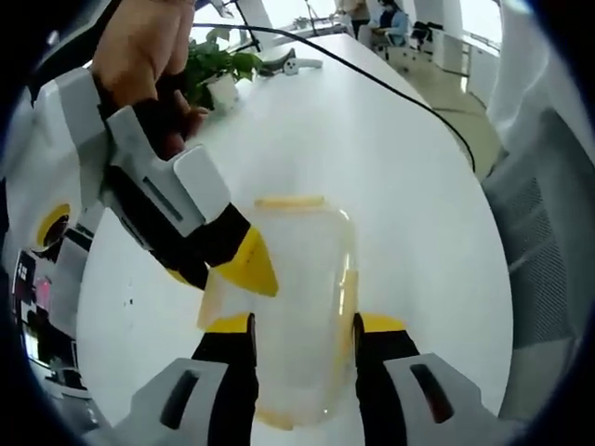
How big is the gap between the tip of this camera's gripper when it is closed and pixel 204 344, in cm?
7.0

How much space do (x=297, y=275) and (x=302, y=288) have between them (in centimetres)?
1.6

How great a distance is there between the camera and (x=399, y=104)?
316mm

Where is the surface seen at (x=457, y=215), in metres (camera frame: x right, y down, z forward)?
(0.190, -0.011, 0.187)

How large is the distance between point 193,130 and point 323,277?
178 millimetres

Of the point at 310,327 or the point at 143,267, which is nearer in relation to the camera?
the point at 310,327

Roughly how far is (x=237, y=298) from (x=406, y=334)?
0.628ft

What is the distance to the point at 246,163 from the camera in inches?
12.95

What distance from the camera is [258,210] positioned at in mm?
267

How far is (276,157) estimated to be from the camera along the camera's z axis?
0.314 m

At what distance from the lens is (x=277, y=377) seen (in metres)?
0.157

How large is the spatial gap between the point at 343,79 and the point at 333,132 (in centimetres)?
27.1

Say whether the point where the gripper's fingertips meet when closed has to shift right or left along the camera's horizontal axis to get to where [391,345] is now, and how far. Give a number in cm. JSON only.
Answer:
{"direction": "right", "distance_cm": 4.1}

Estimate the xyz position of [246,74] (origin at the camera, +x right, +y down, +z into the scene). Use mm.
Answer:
(-168, -450, 451)

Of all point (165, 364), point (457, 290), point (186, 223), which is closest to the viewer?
point (186, 223)

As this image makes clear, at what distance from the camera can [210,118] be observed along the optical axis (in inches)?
20.32

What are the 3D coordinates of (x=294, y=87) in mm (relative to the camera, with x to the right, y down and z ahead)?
(-24, -386, 462)

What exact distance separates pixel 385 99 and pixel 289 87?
0.931ft

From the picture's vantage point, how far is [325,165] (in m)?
0.275

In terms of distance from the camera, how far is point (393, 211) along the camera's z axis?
0.215m

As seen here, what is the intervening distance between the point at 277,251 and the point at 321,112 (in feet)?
0.960

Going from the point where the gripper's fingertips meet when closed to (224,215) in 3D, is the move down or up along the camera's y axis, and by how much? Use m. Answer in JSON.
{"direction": "up", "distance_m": 0.055}

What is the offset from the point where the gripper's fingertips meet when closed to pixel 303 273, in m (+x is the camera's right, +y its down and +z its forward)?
(0.003, 0.003, 0.084)

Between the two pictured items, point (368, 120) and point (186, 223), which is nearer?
point (186, 223)

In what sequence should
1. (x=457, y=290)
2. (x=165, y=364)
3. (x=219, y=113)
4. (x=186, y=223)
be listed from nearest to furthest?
(x=186, y=223), (x=457, y=290), (x=165, y=364), (x=219, y=113)

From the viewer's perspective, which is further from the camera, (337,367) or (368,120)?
(368,120)

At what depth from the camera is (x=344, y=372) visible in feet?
0.483
